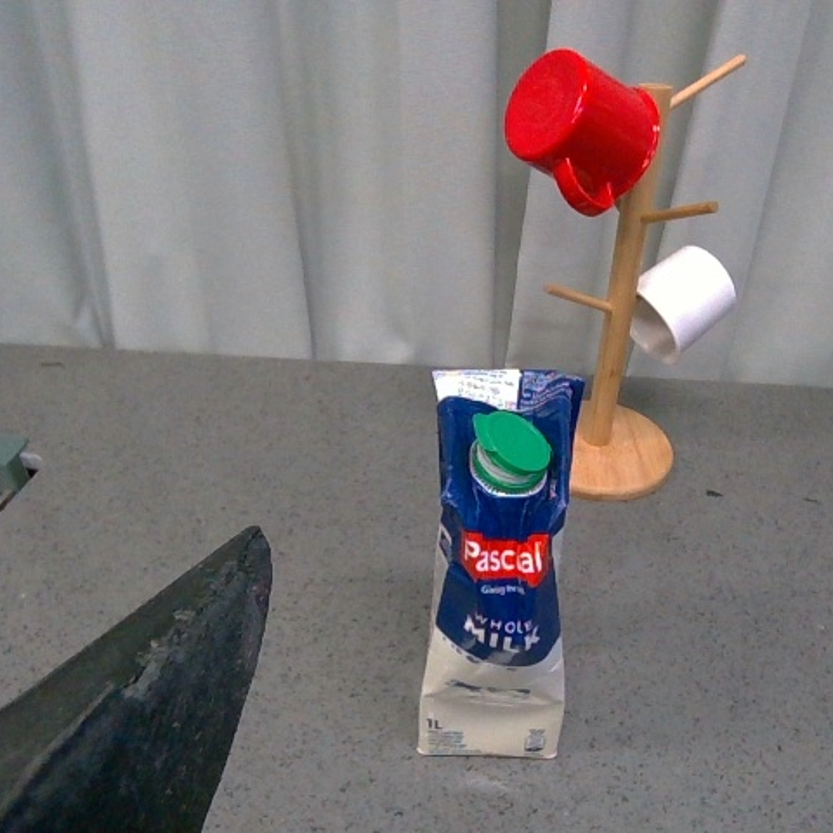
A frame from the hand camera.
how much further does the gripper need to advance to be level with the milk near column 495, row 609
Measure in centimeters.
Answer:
12 centimeters forward.
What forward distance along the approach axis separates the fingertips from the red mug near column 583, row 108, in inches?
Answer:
Still 13 inches.
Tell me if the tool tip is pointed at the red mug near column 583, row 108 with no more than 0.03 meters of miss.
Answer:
no
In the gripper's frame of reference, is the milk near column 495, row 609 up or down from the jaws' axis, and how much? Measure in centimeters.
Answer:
Move the gripper 13 centimeters down.
